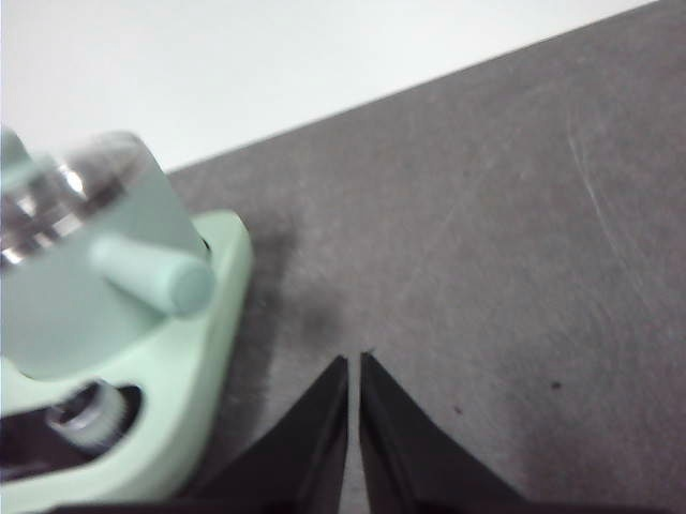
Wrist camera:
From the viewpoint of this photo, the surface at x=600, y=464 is 215 mm away.
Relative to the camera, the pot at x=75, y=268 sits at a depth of 272 mm.
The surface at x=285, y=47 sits 650 mm from the camera.
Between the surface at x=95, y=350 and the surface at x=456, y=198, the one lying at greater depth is the surface at x=456, y=198.
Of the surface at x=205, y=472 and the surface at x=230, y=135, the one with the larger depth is the surface at x=230, y=135.
